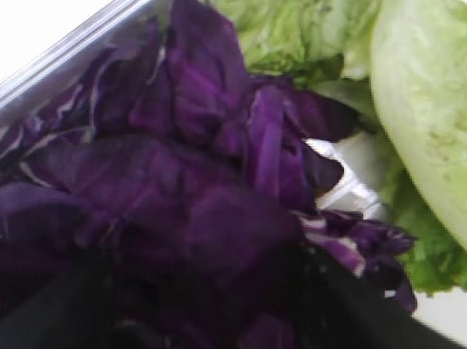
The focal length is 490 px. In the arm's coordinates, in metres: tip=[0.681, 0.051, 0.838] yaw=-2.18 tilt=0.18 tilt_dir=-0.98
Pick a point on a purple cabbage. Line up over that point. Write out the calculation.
Purple cabbage: pixel (170, 202)
Spot straight below the gripper: (204, 273)
Gap right in the picture: about -0.008 m
Gap up in the picture: about 0.018 m
Picture right, in the arm's axes = (cos(yaw), sin(yaw)) = (cos(-2.18), sin(-2.18)) = (-0.572, -0.820)
Picture up, in the arm's axes = (-sin(yaw), cos(yaw)) = (0.820, -0.572)
Move = gap right * picture right + gap up * picture up = -0.008 * (-0.572, -0.820) + 0.018 * (0.820, -0.572) = (0.019, -0.004) m
Target = tip + move = (0.681, 0.051) + (0.019, -0.004) = (0.700, 0.047) m
Length of the move = sqrt(0.019^2 + (-0.004)^2) = 0.019 m
Lined up to begin with (within 0.02 m)? 0.019 < 0.02, so yes
